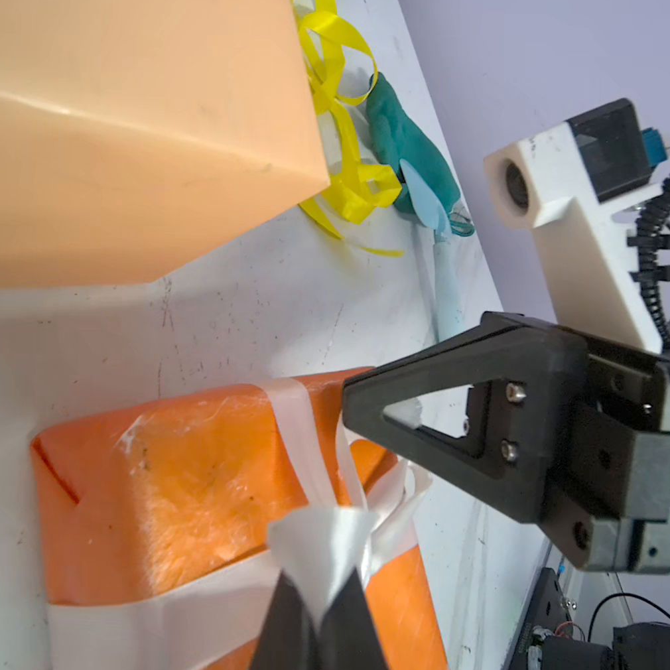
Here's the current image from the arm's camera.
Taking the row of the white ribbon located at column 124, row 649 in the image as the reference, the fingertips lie above it.
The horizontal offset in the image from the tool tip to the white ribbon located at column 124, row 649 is 2 inches left.
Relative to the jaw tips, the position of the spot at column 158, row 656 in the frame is lower.
